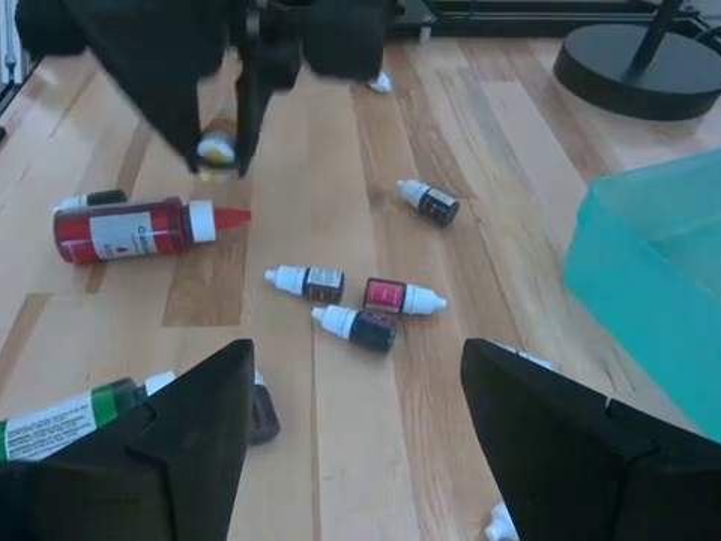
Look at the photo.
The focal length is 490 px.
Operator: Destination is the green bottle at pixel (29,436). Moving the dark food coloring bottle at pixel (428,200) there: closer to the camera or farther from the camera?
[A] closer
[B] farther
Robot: [A]
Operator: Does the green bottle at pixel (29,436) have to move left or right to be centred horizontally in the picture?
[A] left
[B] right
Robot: [B]
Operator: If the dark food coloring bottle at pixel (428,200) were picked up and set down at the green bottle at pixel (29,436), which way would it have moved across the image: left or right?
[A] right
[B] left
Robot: [B]
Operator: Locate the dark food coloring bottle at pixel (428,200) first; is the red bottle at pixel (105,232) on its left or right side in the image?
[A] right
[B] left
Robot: [B]
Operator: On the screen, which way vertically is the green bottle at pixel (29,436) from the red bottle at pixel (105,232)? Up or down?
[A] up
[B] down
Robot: [B]
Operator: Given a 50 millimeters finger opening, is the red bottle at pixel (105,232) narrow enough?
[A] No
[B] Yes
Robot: [B]
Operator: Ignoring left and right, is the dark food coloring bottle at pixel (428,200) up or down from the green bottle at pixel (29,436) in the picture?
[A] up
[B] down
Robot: [A]
